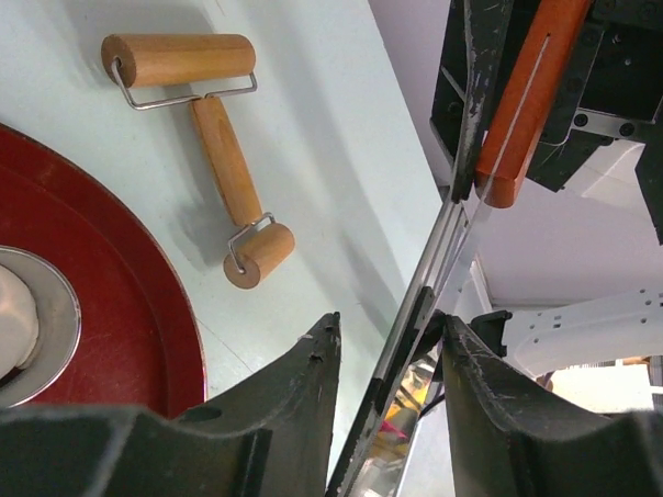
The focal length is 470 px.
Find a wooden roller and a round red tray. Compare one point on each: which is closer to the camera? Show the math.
Wooden roller: pixel (164, 59), depth ≈ 28.3 cm
Round red tray: pixel (15, 198), depth ≈ 23.4 cm
Depths: 23.4 < 28.3
Answer: round red tray
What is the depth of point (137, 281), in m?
0.29
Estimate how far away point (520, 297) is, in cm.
94.1
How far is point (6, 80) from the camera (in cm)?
23.5
